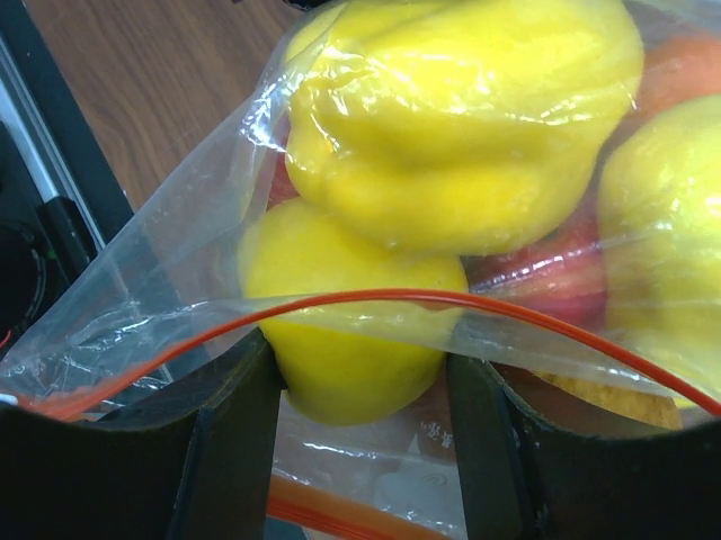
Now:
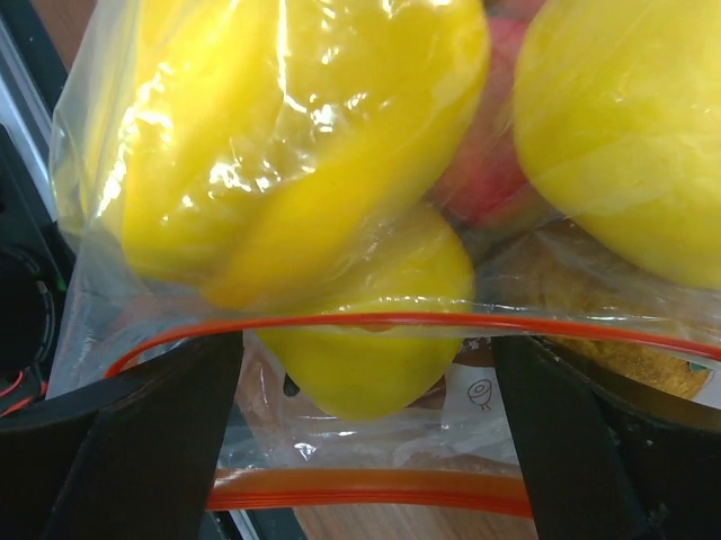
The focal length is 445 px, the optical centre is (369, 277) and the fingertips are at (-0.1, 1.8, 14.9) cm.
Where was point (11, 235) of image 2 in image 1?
[8, 213]
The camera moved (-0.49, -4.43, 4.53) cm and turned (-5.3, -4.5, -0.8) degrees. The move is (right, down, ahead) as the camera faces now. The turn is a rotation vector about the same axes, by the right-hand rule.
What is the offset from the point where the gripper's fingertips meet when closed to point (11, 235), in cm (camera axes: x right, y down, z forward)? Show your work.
In image 1: (8, 213)
Lens distortion: small
Corrected for the turn = (8, 213) rotated by (5.3, 4.5, 0.8) degrees = (58, 171)
Disparity in y = 171 - 235 = -64 px
Pixels from centre = 171 - 277 = -106 px
Depth = (focal length × move down - pixels from centre × move ahead) / disparity = (445 × (-4.43) - (-106) × 4.53) / (-64) = (-1971.35 - (-480.18)) / (-64) = -1491.17 / (-64) = 23.3 cm
Right of the camera ≈ -19.0 cm
Down from the camera ≈ -2.2 cm
Offset = (right, down, depth) - fingertips = (-19.0, -2.2, 23.3) - (-0.1, 1.8, 14.9) = (-18.9, -4.0, 8.4) cm
Between the fingers? no
